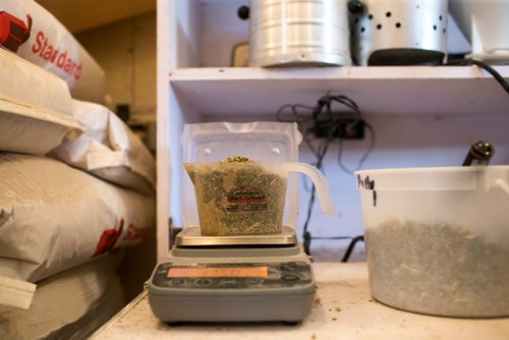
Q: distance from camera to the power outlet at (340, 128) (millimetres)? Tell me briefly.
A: Around 1070 mm.
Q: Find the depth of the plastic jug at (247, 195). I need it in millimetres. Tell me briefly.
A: Looks like 728 mm.
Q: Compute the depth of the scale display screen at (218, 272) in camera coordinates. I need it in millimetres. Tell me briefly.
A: I'd estimate 667 mm.
